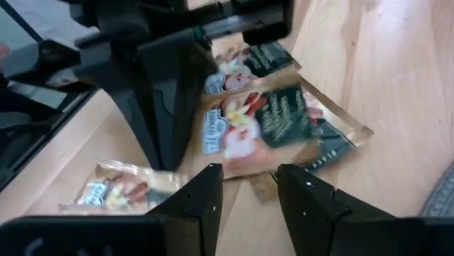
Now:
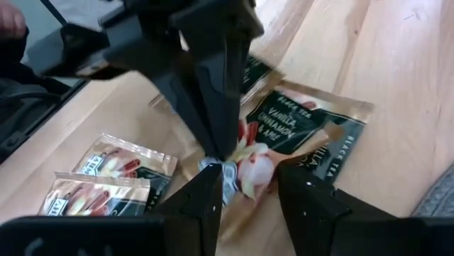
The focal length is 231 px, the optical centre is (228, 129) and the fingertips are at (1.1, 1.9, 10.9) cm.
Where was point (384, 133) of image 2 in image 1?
[397, 143]
